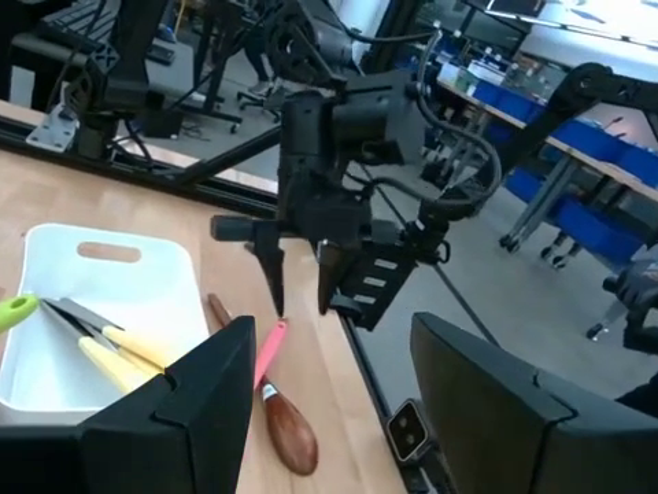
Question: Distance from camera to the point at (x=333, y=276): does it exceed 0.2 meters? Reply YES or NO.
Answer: YES.

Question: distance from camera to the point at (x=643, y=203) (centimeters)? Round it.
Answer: Somewhere near 382 centimeters.

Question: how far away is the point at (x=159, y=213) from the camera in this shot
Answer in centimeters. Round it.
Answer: Somewhere near 62 centimeters.

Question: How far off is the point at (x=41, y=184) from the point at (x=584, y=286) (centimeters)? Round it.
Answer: Close to 465 centimeters.

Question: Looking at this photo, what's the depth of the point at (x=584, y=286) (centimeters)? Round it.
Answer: Estimated at 429 centimeters.

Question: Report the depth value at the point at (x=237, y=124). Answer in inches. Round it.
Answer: Maybe 158 inches.

